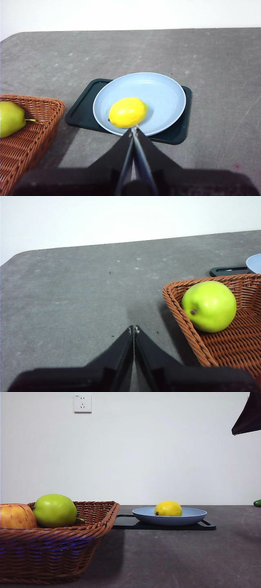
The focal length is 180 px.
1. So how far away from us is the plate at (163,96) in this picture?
41.7 centimeters
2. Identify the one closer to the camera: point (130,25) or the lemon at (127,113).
the lemon at (127,113)
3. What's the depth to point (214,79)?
45.9 centimeters
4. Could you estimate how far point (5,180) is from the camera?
25.8 centimeters
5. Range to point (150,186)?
7.5 centimeters
